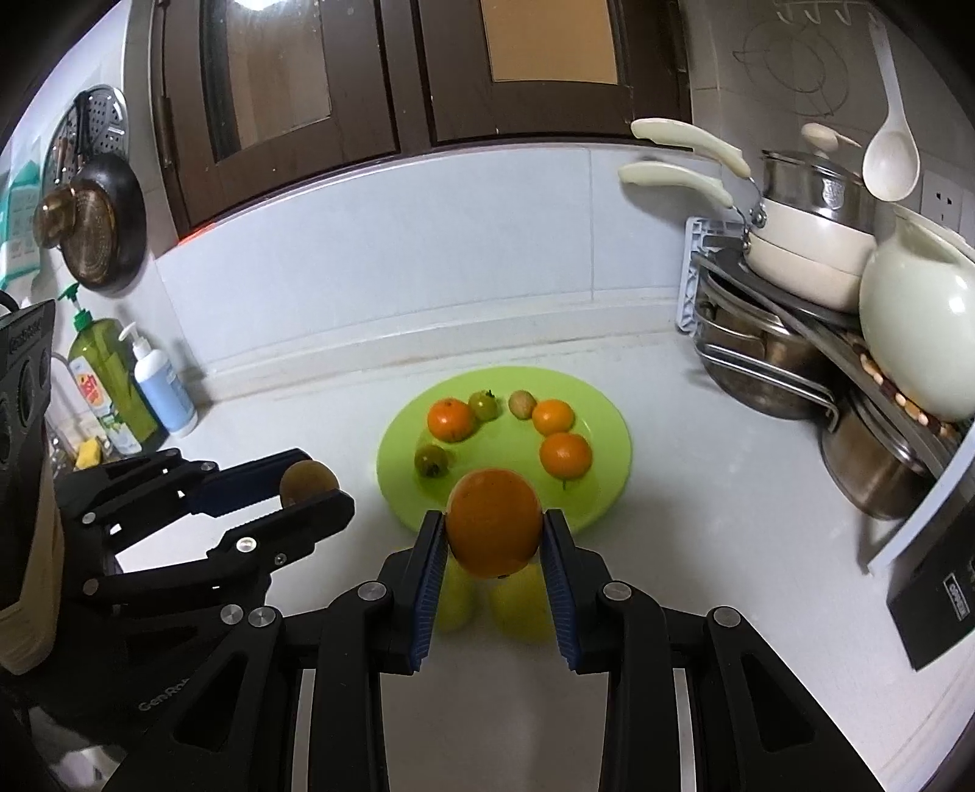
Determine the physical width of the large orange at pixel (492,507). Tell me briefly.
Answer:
Close to 2.9 centimetres.
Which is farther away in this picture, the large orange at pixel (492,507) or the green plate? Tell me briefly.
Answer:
I think the green plate.
